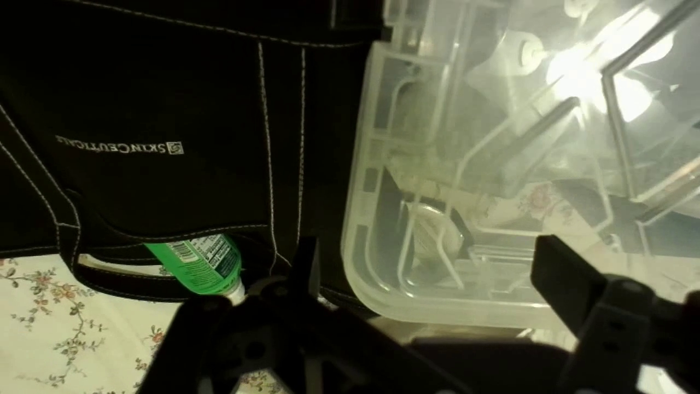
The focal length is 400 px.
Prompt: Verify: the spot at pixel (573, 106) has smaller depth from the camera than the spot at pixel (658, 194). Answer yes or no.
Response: yes

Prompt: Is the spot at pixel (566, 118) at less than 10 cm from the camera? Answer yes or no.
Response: no

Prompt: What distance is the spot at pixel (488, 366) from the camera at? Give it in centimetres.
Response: 8.8 cm

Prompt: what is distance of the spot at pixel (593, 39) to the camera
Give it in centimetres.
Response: 20.5 cm

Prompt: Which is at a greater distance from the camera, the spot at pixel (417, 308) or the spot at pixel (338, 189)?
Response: the spot at pixel (338, 189)

